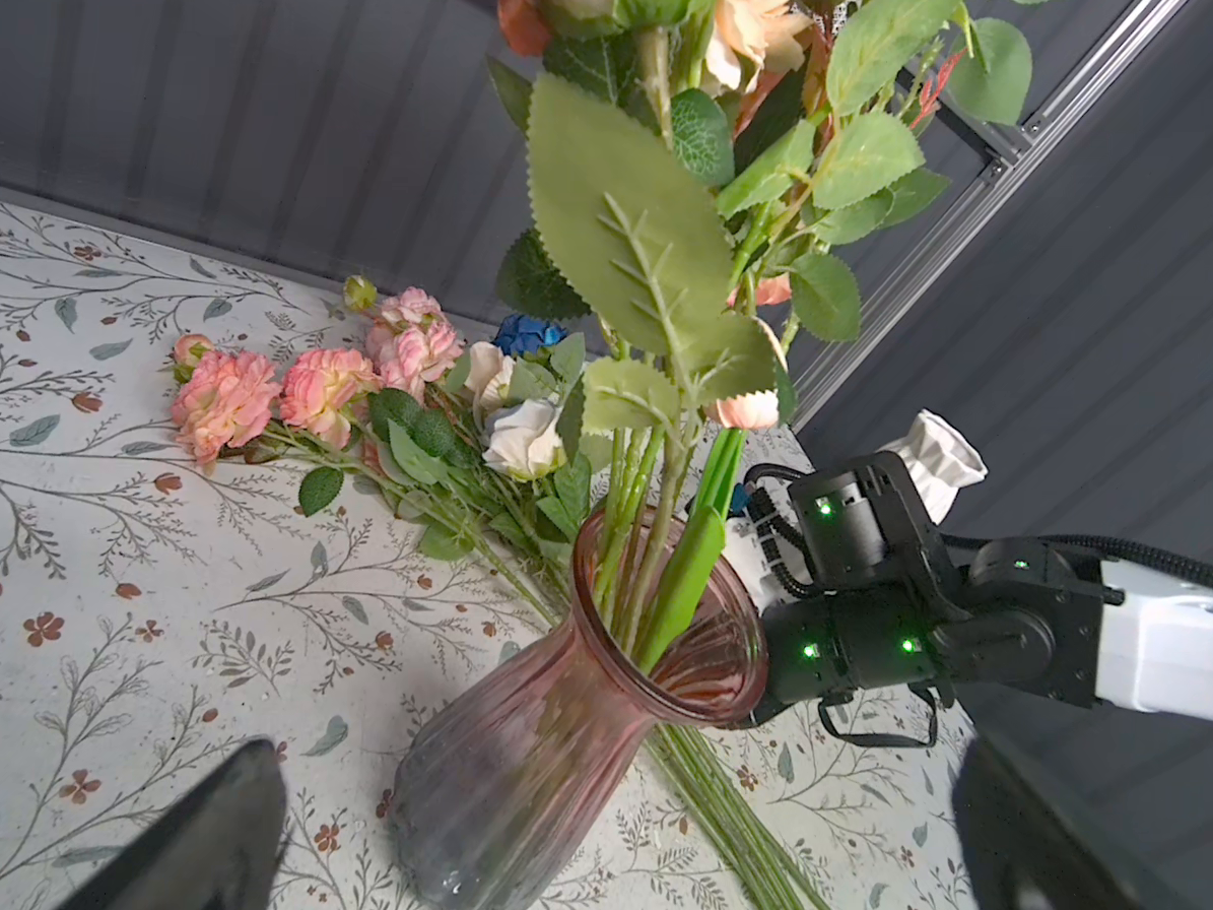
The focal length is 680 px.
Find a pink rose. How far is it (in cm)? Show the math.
Pixel: (223, 402)
Edge pixels: (186, 383), (262, 430)
Size in pixels = √((262 - 186)² + (430 - 383)²) = 89 px
Real size ≈ 5.3 cm
Distance from the camera = focal length · real size / size in pixels = 680 · 5.3 / 89 = 40.5 cm
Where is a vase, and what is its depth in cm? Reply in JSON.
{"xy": [514, 767], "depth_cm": 30.8}
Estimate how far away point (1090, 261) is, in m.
0.798
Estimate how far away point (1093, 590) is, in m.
0.344
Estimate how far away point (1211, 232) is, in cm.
71.0
